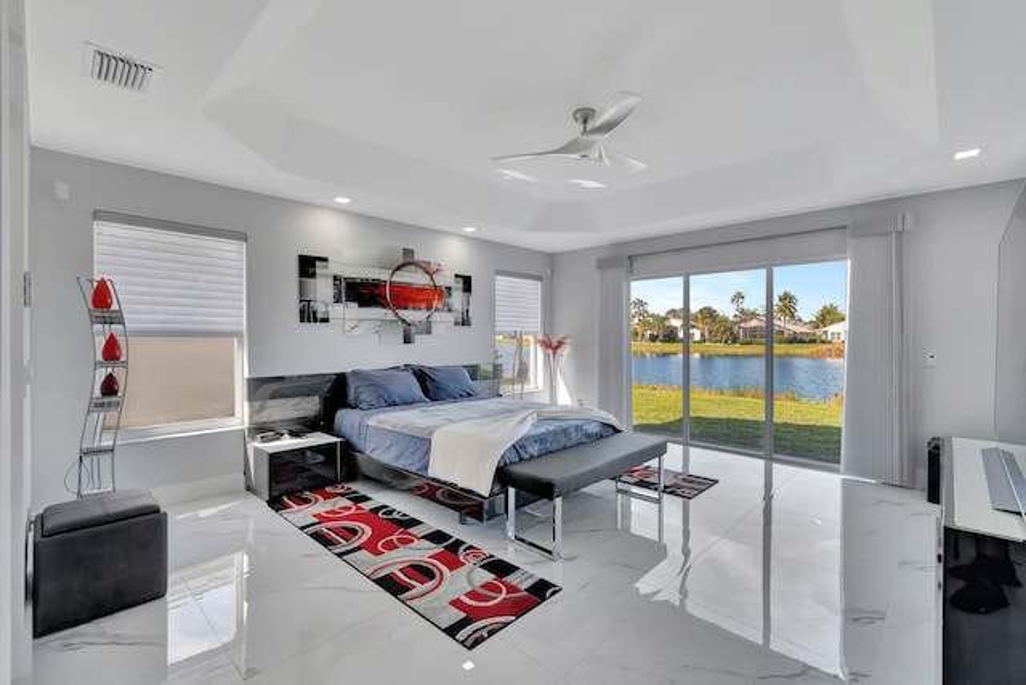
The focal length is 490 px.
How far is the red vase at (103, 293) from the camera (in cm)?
292.4
